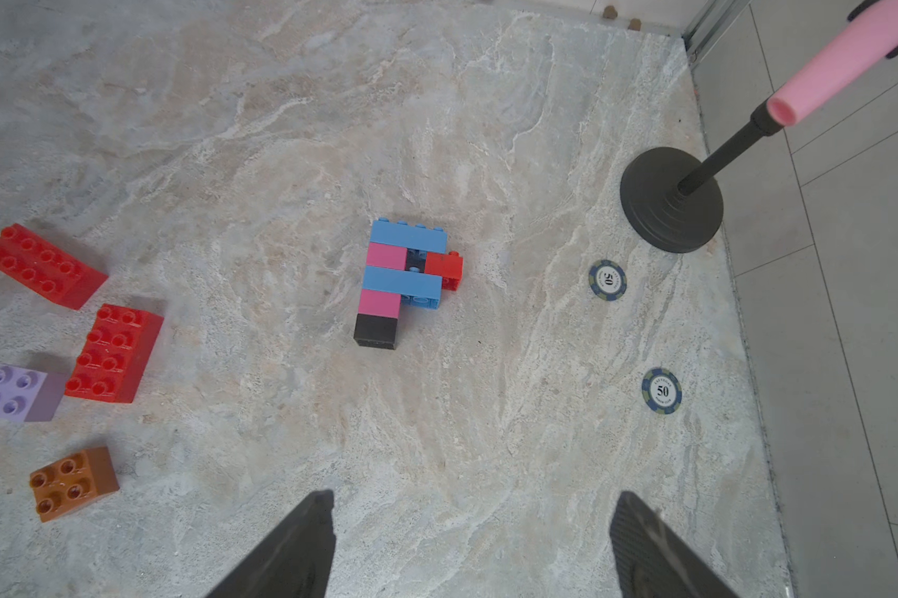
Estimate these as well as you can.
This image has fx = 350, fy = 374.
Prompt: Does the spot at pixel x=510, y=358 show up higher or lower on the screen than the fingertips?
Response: Higher

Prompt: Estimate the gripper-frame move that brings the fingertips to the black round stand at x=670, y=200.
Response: Right by 20.8 centimetres; up by 1.4 centimetres; forward by 31.7 centimetres

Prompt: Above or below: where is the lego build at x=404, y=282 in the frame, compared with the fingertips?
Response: Above

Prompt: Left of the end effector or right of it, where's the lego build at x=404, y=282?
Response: Left

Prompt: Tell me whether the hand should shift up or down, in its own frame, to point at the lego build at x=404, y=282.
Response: Down

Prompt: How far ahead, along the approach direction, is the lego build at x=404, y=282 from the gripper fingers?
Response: 20.5 centimetres

